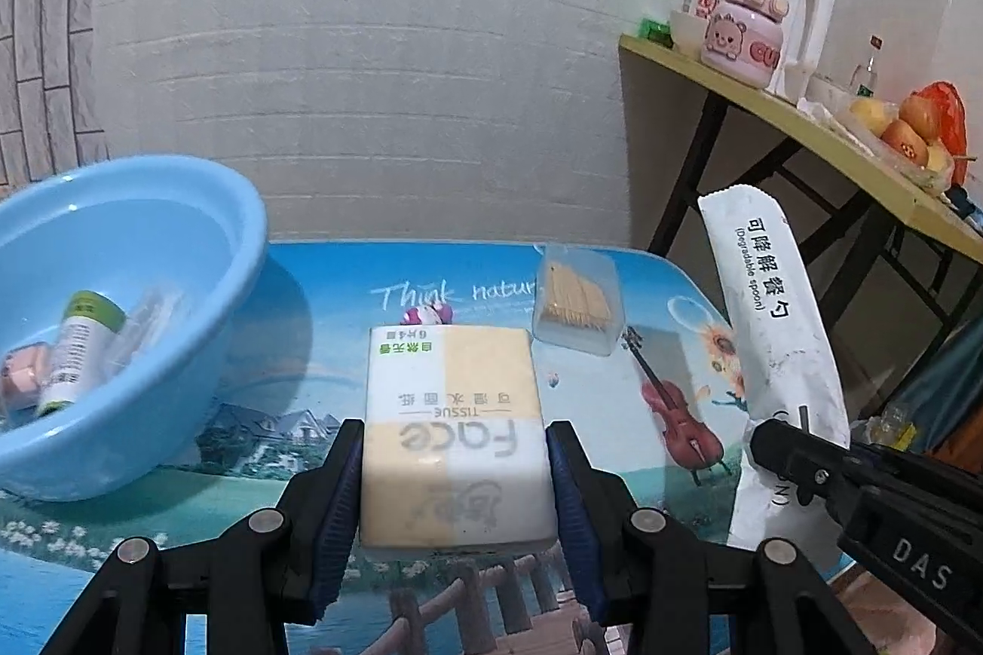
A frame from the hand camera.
The yellow-and-white tissue pack — how wide is it in reality? Use centimetres. A rough figure will do. Don't use digits.
four centimetres
Work out how far the yellow-and-white tissue pack is from the camera's viewpoint. Use centimetres. A rough figure will do. Don't use digits.
ten centimetres
